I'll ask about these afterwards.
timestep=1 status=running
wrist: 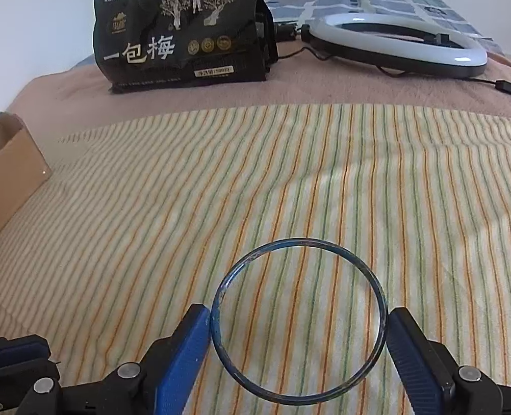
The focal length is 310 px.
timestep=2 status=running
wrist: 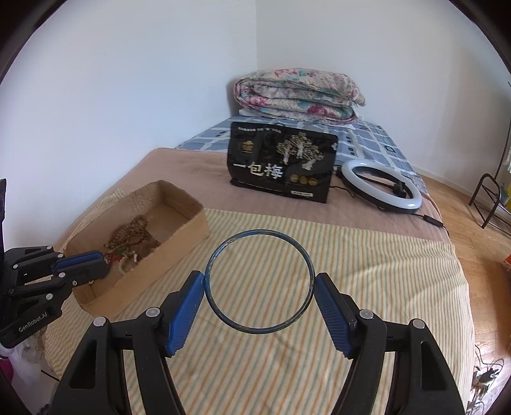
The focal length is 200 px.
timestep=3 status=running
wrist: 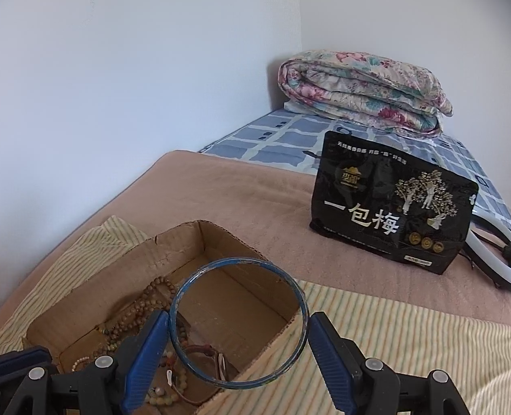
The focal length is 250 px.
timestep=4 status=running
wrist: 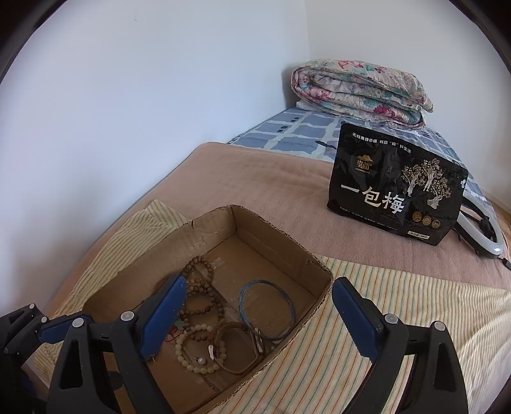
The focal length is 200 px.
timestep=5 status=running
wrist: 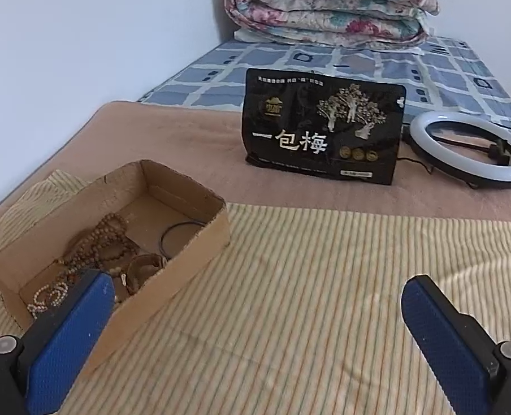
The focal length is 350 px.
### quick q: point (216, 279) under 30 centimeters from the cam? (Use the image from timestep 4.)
Yes

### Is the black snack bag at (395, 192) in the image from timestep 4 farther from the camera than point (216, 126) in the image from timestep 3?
No

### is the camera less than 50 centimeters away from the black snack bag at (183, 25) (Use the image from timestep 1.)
Yes

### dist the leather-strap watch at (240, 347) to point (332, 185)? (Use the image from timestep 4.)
Around 26.3 centimeters

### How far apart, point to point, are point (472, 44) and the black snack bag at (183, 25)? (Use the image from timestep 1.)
Around 38.0 centimeters

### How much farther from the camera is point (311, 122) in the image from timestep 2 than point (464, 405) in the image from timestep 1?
92.7 centimeters

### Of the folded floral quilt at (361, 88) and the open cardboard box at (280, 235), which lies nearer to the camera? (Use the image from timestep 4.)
The open cardboard box

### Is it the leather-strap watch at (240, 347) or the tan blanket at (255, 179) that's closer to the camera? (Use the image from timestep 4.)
The leather-strap watch

